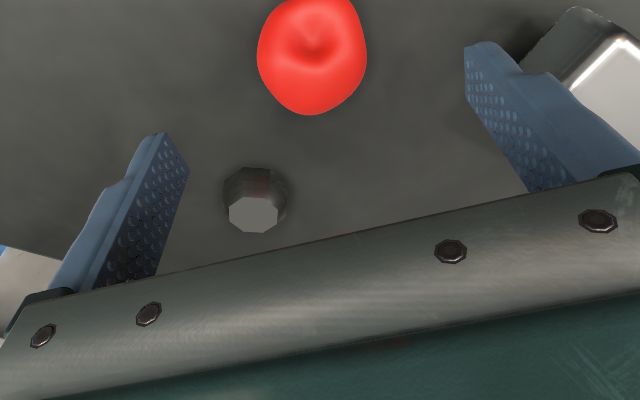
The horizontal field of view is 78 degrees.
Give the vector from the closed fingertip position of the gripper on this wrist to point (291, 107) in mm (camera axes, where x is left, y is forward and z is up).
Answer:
(11, 31, 10)

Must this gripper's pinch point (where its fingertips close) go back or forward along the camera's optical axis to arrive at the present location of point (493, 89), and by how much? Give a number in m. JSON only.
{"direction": "back", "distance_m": 0.034}

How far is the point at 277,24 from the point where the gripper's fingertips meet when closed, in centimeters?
4.3

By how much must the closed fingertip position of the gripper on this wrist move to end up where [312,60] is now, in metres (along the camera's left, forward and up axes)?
(0.001, 0.013, 0.025)

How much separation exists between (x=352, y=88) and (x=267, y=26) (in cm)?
4.4

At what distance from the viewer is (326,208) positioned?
274mm

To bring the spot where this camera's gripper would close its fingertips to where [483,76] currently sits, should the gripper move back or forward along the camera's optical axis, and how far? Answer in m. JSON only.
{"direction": "back", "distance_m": 0.028}

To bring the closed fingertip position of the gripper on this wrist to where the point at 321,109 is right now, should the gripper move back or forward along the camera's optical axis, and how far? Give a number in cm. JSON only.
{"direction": "forward", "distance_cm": 3.2}

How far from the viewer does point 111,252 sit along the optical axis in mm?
106

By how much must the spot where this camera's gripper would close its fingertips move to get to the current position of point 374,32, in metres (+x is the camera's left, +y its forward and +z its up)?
(-0.029, 0.048, 0.051)

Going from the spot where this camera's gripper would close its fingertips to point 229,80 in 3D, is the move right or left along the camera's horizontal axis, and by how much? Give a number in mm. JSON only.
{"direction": "left", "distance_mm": 46}

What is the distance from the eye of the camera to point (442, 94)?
8.70 inches

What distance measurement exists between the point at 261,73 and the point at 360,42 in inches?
1.73

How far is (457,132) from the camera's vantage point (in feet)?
0.78

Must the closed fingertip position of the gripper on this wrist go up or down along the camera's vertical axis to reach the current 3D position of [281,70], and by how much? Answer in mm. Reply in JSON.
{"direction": "up", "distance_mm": 20}

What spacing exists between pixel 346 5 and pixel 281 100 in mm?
48

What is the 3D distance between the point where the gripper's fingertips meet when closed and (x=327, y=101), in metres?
0.03

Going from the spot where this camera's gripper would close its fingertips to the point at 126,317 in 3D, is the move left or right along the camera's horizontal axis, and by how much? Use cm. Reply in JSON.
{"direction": "left", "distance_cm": 3.1}

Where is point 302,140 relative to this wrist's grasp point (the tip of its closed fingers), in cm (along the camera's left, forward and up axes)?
(0.8, 8.8, 0.3)

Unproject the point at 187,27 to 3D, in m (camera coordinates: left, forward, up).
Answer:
(0.064, 0.192, 0.084)
